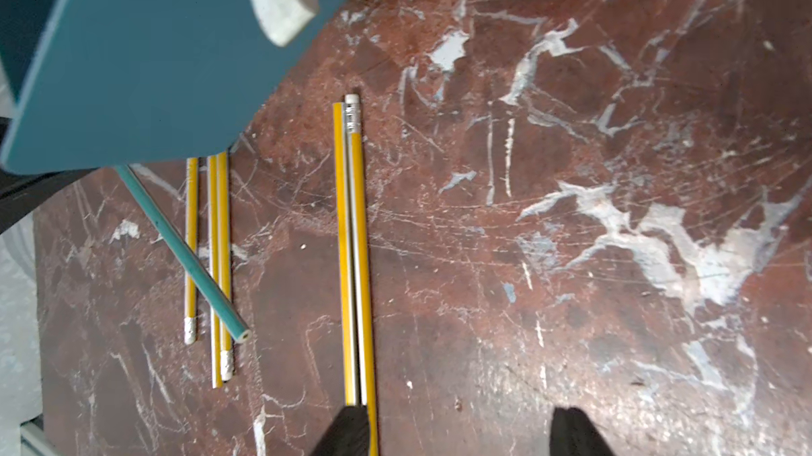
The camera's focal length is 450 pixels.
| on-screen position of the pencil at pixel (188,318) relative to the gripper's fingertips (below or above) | Above. |
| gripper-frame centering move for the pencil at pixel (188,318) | 20 centimetres to the left and 15 centimetres down. |
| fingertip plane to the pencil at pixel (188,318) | 19 centimetres. |
